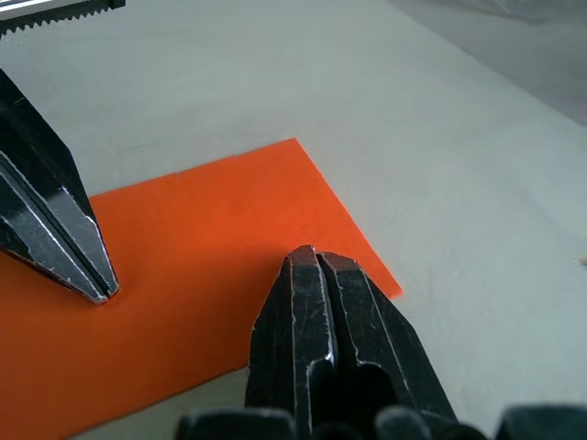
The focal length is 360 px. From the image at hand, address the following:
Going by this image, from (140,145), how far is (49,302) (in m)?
0.071

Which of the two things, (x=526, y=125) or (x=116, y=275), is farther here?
(x=526, y=125)

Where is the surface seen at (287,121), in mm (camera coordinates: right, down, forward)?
(-3, -43, 160)

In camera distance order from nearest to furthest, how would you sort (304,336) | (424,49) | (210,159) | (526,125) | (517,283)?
(304,336) → (517,283) → (210,159) → (526,125) → (424,49)

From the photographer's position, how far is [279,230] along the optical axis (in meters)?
0.117

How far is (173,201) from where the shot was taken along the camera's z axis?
0.410ft

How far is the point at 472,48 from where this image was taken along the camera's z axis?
21.4cm

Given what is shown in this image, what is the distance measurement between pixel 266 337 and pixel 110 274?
55 millimetres

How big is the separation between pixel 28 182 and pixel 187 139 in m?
0.069

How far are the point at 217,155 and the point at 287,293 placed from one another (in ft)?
0.285

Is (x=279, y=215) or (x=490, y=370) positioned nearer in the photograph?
(x=490, y=370)

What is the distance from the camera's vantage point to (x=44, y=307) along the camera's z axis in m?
0.101

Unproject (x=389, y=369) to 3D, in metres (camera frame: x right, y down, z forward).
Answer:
(0.015, 0.024, 0.057)

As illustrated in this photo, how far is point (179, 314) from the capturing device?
0.317ft

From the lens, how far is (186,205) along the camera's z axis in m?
0.124

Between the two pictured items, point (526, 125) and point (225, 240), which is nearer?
point (225, 240)

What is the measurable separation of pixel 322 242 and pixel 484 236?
0.185ft

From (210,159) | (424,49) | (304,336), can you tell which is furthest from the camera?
(424,49)

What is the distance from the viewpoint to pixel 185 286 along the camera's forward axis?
10.2 centimetres

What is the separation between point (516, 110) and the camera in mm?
171

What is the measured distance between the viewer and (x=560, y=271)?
4.46 inches

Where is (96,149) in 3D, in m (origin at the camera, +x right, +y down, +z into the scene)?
(-0.080, -0.028, 0.145)
